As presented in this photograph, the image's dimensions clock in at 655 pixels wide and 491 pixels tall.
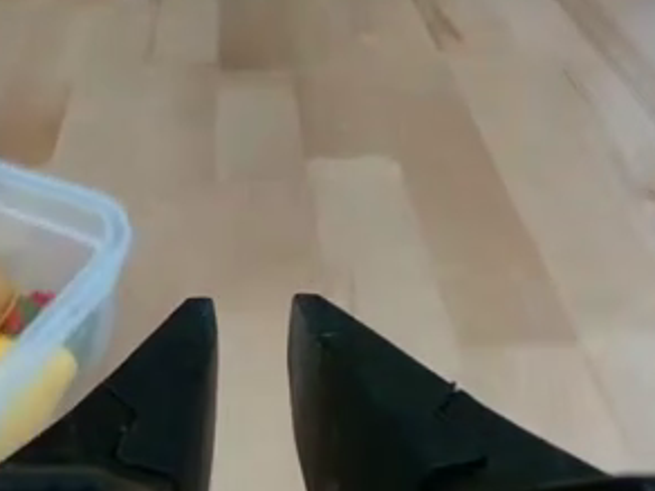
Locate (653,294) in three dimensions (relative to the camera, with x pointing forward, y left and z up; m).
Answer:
(0.322, -0.128, -0.019)

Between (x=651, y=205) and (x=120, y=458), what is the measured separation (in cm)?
34.8

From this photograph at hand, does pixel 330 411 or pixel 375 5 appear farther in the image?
pixel 375 5

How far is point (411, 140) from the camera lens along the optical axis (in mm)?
400

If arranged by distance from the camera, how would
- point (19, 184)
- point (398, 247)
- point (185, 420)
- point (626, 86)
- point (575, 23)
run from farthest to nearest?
point (575, 23) > point (626, 86) > point (398, 247) > point (19, 184) > point (185, 420)

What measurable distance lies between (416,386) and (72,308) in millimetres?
156

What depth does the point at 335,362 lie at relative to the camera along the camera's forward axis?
0.276ft

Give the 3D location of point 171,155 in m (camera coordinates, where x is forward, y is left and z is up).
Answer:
(0.384, 0.085, 0.048)

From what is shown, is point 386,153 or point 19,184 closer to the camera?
point 19,184

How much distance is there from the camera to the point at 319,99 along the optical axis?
0.431m

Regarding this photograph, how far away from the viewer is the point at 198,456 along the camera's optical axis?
73 millimetres

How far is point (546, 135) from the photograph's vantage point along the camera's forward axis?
40.7cm

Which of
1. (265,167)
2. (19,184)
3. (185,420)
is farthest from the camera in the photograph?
(265,167)

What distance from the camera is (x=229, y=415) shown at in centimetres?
26.5

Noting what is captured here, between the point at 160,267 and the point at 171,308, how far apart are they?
25 millimetres

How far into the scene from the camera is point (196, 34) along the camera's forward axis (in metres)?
0.493

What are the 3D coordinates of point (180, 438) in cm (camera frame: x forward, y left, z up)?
(6.5, 1.3, -1.7)

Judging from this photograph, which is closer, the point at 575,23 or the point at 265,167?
the point at 265,167

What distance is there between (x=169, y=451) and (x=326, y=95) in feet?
1.273

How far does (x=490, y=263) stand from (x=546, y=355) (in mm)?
51

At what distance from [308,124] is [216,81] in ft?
0.250

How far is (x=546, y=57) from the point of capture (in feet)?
1.552

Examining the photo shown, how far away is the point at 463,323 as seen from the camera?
30.5 centimetres
